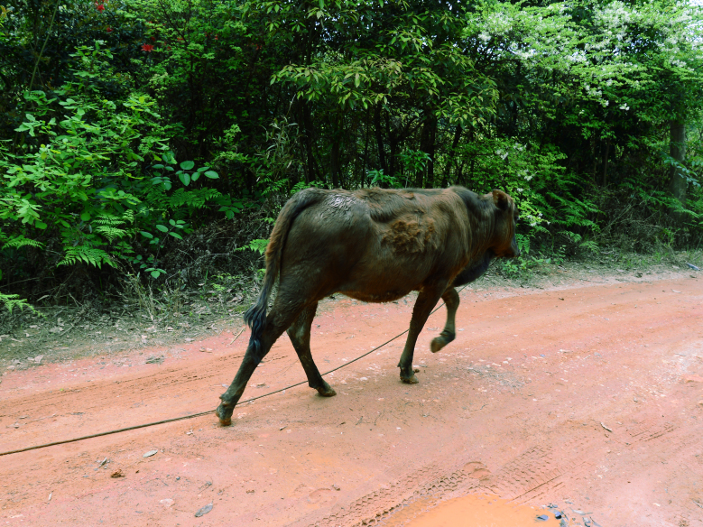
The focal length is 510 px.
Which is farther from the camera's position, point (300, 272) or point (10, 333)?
point (10, 333)

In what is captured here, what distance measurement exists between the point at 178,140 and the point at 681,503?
813 centimetres

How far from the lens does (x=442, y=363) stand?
18.4 ft

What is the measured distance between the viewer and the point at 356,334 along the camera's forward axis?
648cm

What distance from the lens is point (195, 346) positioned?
5.83m

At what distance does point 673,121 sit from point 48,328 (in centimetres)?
1442

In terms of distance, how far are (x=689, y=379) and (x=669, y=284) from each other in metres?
5.47

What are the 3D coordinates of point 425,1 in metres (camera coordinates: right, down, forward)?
(1.31, -4.67, 8.92)

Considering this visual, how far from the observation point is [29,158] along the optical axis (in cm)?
611

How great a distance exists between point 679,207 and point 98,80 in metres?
13.6

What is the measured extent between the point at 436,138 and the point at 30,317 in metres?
7.98

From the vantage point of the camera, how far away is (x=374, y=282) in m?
4.32

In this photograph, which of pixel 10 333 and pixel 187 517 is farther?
pixel 10 333

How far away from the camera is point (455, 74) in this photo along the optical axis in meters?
8.88

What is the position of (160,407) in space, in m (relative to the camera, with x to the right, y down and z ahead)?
(-1.64, 1.23, 4.34)

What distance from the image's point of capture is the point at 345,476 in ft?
11.6

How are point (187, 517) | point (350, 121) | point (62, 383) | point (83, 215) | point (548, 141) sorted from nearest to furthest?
point (187, 517) < point (62, 383) < point (83, 215) < point (350, 121) < point (548, 141)

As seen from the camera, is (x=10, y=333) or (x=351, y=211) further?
(x=10, y=333)

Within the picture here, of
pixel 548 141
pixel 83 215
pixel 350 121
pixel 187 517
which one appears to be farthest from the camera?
pixel 548 141

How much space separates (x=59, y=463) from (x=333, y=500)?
190 centimetres

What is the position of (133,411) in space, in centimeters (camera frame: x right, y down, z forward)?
(-184, 124, 426)

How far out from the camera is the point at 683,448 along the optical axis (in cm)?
409

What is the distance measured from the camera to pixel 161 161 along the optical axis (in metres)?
8.28
